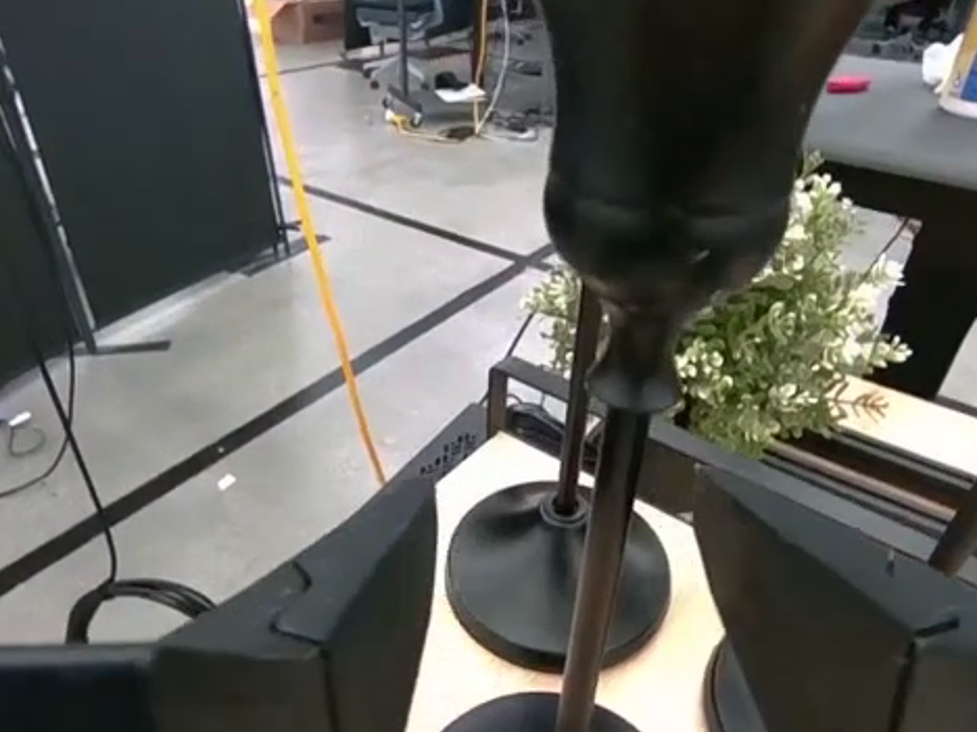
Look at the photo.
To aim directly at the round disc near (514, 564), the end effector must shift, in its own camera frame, down.
